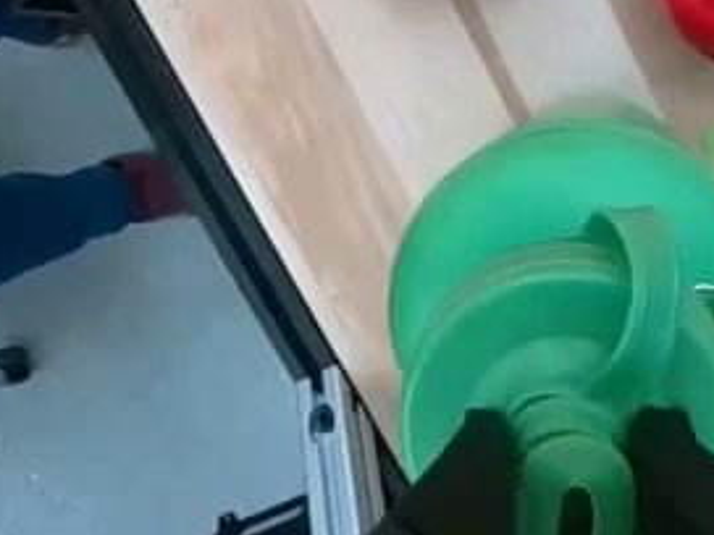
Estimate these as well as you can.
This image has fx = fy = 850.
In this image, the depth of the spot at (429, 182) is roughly 29 cm.
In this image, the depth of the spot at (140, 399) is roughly 130 cm.
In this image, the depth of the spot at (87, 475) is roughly 138 cm.
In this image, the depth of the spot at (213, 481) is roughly 130 cm.
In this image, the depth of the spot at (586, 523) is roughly 9 cm.
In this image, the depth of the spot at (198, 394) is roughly 127 cm.
